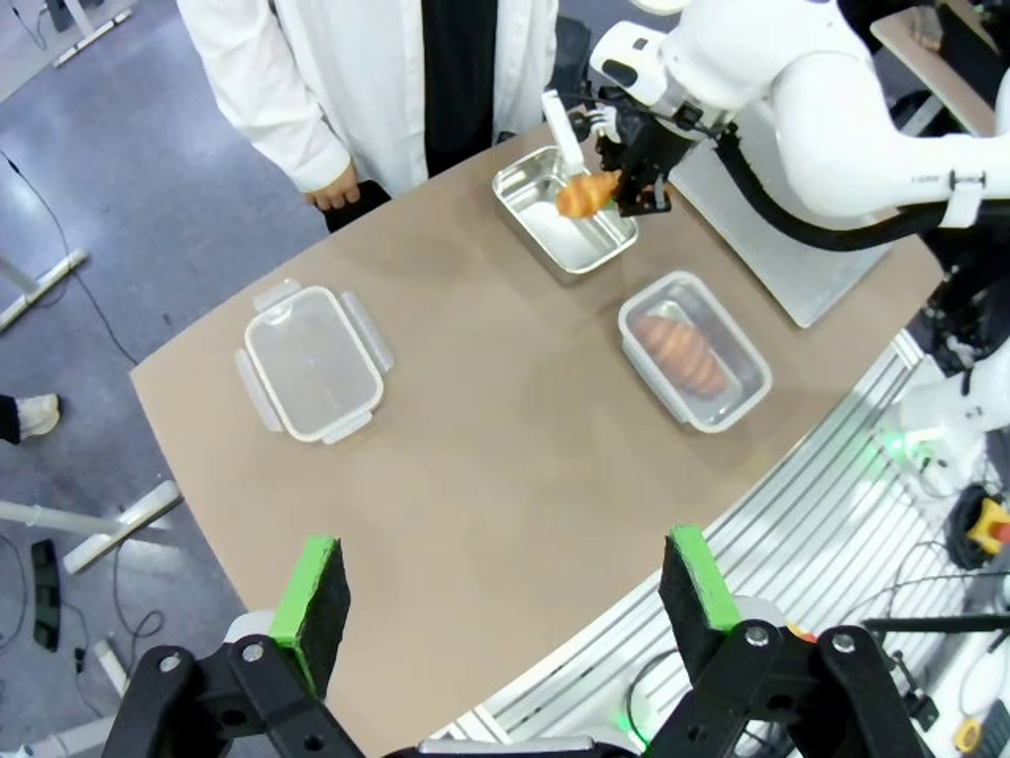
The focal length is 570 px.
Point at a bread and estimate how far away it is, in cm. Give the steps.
Position in the image: (679, 348)
Edge pixels: (653, 316), (716, 395)
Apparent size = √((716 - 653)² + (395 - 316)²) = 101 px
Actual size ≈ 13.0 cm
Depth = focal length × actual size / apparent size = 570 × 13.0 / 101 = 73.4 cm
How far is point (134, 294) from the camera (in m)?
1.618
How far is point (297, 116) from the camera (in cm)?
63.3
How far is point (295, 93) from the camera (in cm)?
61.6
